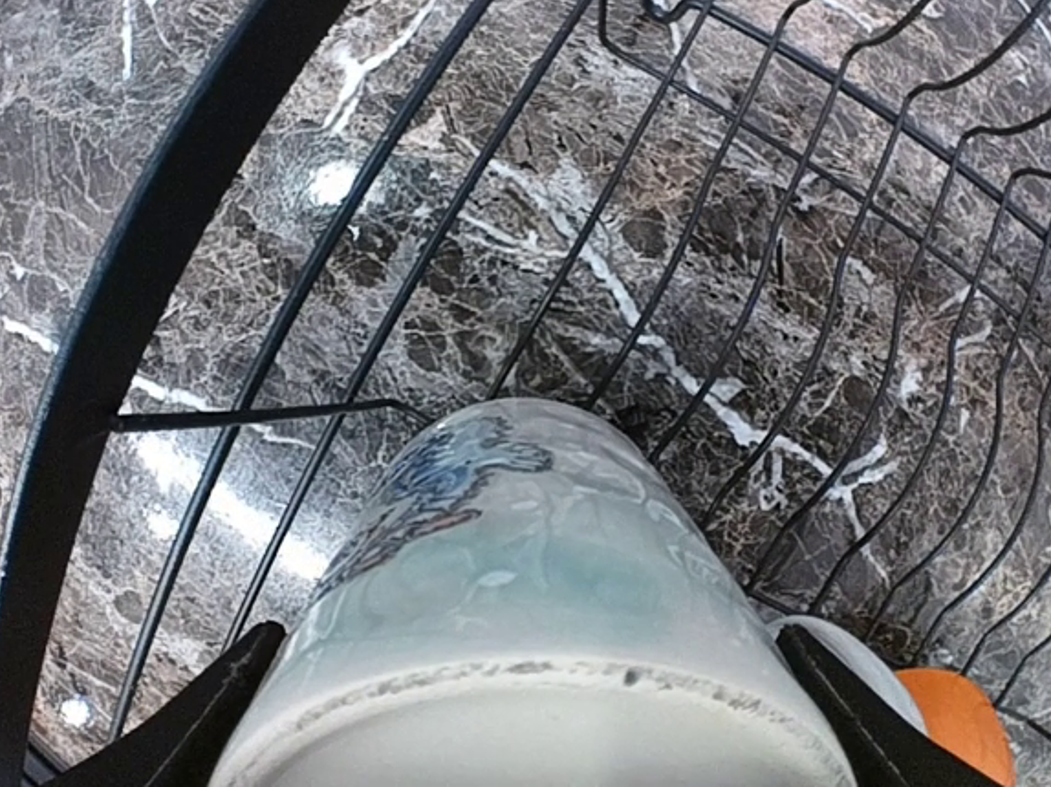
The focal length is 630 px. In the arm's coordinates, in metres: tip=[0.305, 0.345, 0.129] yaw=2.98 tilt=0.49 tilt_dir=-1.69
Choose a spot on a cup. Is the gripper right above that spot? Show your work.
Cup: at (526, 617)
Where the gripper would land: (538, 517)
Error right in the picture ~ 0.001 m
Error up in the picture ~ 0.024 m, after correcting for the viewing angle (in raw pixels, the point is below the landing spot)
Picture right, in the arm's axes = (cos(yaw), sin(yaw)) = (cos(2.98), sin(2.98)) = (-0.987, 0.161)
Picture up, in the arm's axes = (-sin(yaw), cos(yaw)) = (-0.161, -0.987)
Move = error right * picture right + error up * picture up = 0.001 * (-0.987, 0.161) + 0.024 * (-0.161, -0.987) = (-0.005, -0.024) m
Goal = tip + move = (0.305, 0.345) + (-0.005, -0.024) = (0.300, 0.321) m
Distance to move = sqrt((-0.005)**2 + (-0.024)**2) = 0.025 m
Lined up (within 0.02 m)? 0.025 >= 0.02, so no
